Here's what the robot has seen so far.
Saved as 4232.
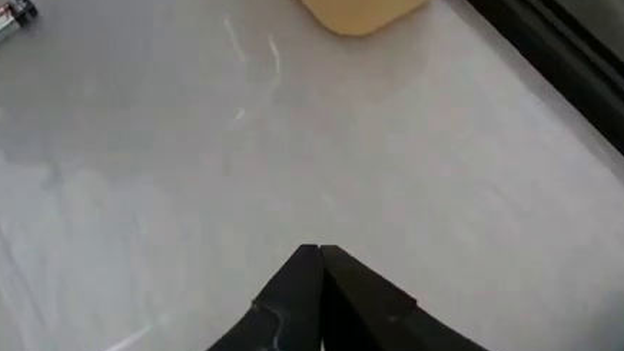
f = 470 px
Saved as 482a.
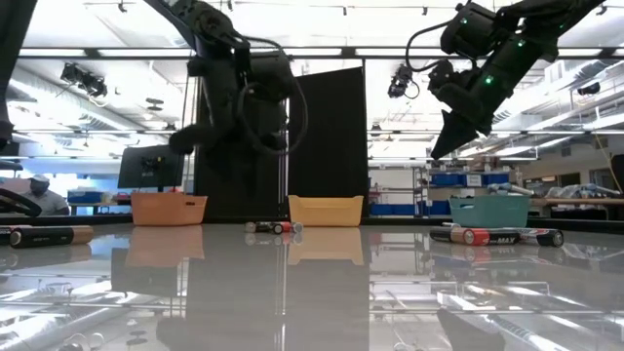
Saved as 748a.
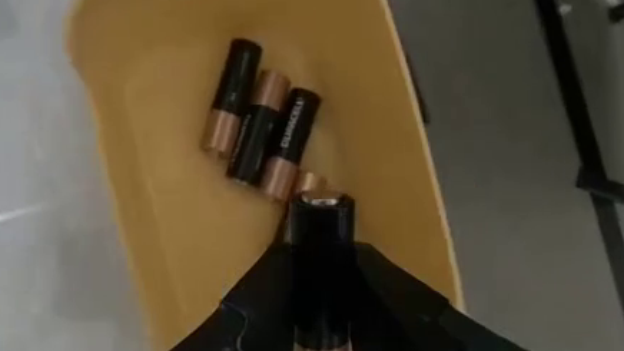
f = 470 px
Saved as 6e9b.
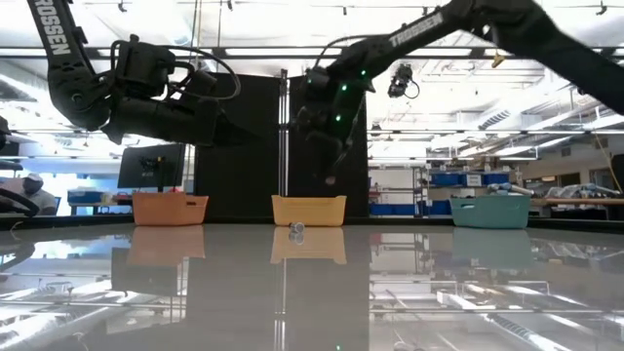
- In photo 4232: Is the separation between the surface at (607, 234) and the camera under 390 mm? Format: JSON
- {"result": true}
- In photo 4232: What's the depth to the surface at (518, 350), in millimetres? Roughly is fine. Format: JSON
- {"result_mm": 222}
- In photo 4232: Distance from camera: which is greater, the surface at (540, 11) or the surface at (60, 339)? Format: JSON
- {"result": "surface at (540, 11)"}
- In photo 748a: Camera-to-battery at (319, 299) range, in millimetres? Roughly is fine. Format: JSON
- {"result_mm": 92}
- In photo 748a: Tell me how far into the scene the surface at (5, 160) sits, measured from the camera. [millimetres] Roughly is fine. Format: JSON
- {"result_mm": 173}
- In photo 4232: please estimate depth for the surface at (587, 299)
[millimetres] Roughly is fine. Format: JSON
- {"result_mm": 235}
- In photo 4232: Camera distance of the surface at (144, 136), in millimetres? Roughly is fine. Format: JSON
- {"result_mm": 242}
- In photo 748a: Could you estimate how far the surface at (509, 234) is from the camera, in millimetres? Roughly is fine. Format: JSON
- {"result_mm": 1193}
